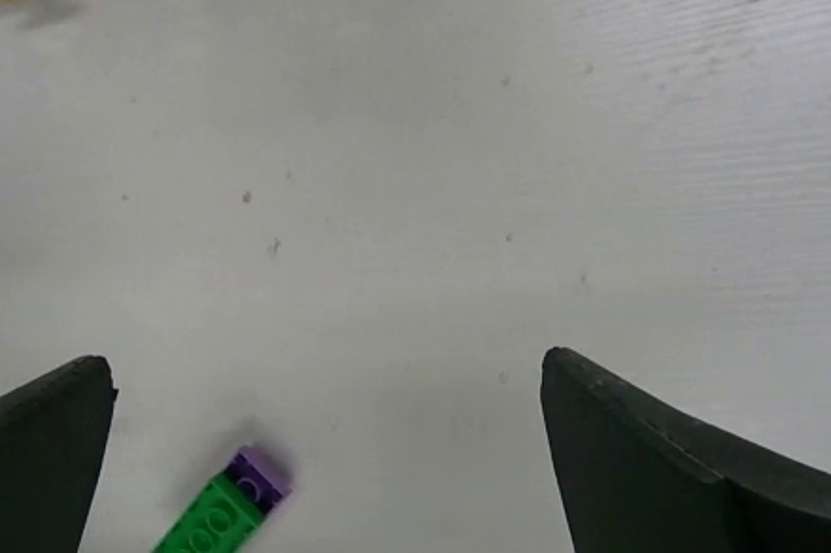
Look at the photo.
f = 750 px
Operator: Horizontally, is the green lego at (210, 531) on the left of the gripper?
Robot: yes
Operator: To get the purple lego at (257, 478) to the horizontal middle of the wrist-camera image, which way does it need to be moved sideways?
Robot: right
Operator: Suppose the gripper extends 7.3 centimeters forward. Do the fingertips end up beyond the point level with the green lego at (210, 531)?
Robot: yes
Operator: fingertips short of the purple lego at (257, 478) after moving the gripper 3 centimeters forward?
Robot: yes
